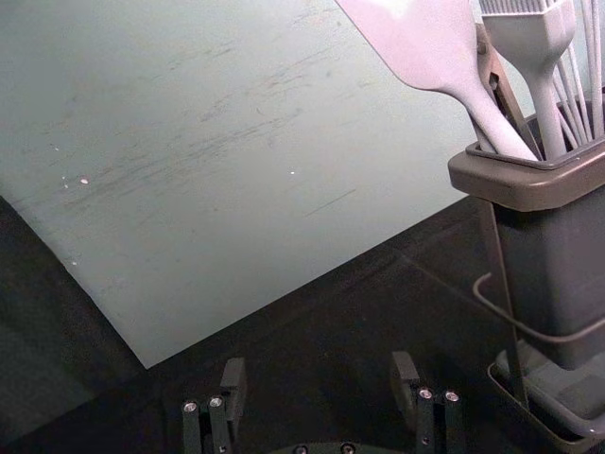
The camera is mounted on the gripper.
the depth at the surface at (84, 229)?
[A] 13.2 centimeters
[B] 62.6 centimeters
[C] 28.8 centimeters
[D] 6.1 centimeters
B
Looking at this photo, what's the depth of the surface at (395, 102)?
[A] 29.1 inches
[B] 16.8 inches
A
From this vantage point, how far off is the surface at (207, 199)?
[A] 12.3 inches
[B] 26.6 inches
B
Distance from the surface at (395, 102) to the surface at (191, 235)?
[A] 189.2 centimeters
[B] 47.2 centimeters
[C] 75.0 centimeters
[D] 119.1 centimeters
B
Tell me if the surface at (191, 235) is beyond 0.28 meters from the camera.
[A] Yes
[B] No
A
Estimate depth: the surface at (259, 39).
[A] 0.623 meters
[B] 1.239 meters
A
